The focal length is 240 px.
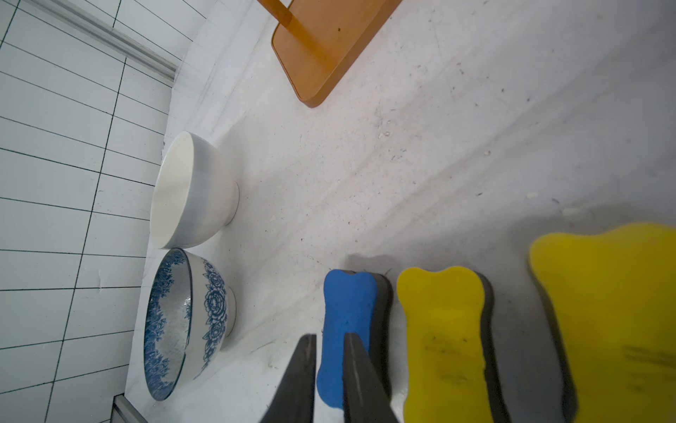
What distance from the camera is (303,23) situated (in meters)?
0.24

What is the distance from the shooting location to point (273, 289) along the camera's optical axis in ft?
0.69

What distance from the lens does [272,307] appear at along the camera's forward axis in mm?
206

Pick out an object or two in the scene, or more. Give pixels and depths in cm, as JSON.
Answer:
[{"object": "blue-patterned bowl", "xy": [214, 311], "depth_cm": 19.9}, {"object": "white bowl", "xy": [194, 191], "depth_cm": 21.8}]

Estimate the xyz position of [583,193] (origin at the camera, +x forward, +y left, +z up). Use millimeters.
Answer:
(96, -103, 7)

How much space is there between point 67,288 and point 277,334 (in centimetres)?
51.1

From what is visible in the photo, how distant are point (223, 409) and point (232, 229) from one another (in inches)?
6.53

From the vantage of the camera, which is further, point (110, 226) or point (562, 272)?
point (110, 226)

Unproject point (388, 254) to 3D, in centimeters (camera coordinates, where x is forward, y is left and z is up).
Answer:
(14.6, -3.6, -2.5)

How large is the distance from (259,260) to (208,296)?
0.05 m

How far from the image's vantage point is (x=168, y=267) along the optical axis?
0.833 ft

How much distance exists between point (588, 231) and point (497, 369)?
0.213ft

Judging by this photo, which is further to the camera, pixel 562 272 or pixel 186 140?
pixel 186 140

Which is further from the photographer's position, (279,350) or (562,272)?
(279,350)

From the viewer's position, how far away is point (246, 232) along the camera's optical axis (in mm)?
256

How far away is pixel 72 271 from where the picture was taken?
45.0 centimetres

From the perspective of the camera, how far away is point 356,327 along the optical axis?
124 millimetres

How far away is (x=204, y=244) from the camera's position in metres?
0.32
